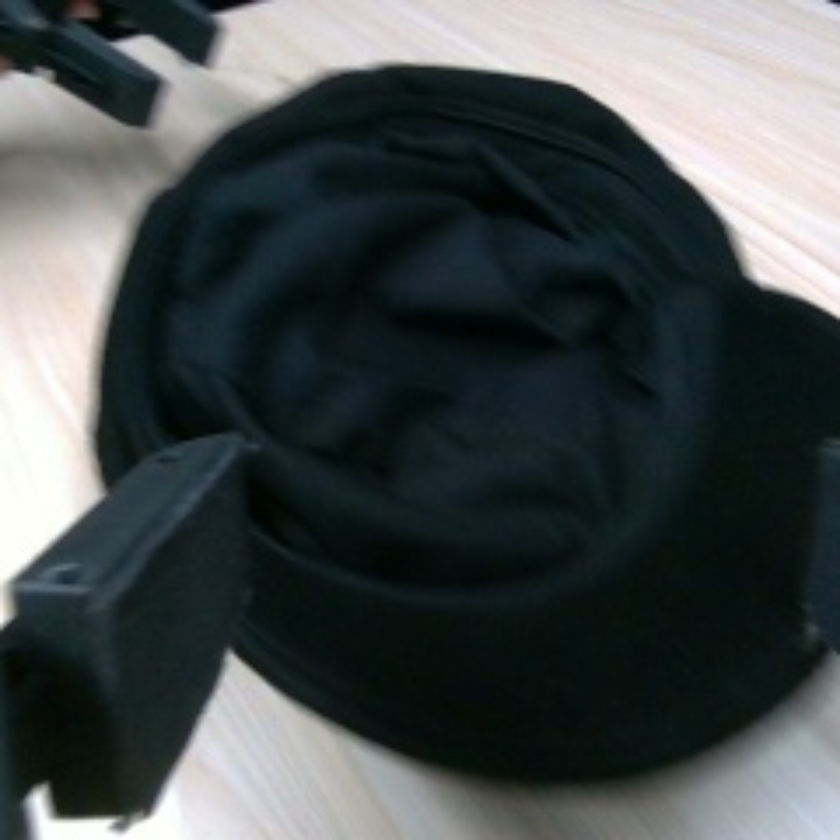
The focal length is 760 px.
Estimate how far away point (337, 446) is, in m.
0.21
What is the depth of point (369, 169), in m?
0.26
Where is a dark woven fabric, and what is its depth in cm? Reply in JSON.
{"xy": [439, 299], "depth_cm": 24.0}
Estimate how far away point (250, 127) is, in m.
0.27
